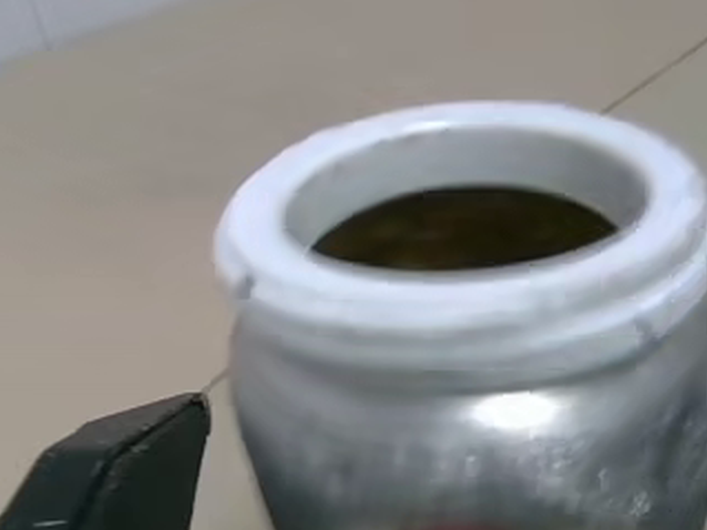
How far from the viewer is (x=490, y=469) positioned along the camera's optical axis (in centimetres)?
6.3

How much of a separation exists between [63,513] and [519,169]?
51mm

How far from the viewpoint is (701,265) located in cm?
6.6

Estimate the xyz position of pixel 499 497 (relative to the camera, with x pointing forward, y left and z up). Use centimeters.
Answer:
(6.3, -1.1, -1.7)

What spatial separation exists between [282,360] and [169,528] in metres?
0.027

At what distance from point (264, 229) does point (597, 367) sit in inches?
1.15

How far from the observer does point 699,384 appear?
6.8cm

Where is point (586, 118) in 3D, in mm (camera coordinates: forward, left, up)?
(83, -22, 14)

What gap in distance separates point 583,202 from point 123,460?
0.048m

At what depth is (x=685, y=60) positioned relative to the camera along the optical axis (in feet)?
1.425

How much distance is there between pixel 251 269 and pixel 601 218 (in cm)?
3.4

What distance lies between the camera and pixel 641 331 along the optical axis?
0.198 ft

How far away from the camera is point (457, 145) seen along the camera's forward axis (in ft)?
0.281

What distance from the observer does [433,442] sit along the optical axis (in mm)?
63

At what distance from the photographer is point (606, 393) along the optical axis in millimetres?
62

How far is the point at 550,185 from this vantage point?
0.084 m

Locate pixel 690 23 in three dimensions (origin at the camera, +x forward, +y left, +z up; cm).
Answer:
(47.9, -18.3, 13.1)
